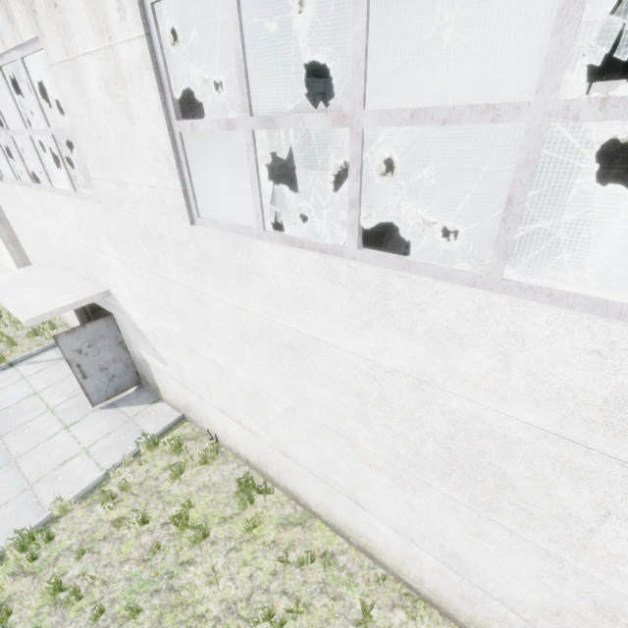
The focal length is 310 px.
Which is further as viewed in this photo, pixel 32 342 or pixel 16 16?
pixel 32 342

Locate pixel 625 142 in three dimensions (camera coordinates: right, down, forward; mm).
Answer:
(12162, -6684, 12258)

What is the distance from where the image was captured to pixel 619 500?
2.23 meters

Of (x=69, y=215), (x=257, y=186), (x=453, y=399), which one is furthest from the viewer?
(x=69, y=215)

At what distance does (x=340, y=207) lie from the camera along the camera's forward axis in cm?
2102

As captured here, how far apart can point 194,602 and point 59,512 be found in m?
3.12

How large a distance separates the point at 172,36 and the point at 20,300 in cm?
879

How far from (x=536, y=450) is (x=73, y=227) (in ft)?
26.8

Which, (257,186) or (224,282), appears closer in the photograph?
(257,186)

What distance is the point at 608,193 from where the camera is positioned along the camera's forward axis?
13.2 m

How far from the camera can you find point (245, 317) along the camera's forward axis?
4.04m

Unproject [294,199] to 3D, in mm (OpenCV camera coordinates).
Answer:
(-1159, -6923, 19016)

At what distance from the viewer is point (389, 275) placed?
2.53m

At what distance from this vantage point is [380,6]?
9.15 meters

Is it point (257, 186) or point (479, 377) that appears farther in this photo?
point (257, 186)

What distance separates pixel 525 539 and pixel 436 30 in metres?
14.3

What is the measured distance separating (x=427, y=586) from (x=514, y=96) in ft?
147

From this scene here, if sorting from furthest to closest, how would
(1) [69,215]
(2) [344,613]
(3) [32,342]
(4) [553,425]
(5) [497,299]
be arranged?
(3) [32,342] > (1) [69,215] > (2) [344,613] > (4) [553,425] > (5) [497,299]

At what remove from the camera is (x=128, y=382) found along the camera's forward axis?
816 cm

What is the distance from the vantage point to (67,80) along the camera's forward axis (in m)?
4.09

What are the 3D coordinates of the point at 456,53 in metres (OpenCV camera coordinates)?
(5.89, -10.74, 12.95)

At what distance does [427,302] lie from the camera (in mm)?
2434

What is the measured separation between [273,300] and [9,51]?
578 cm
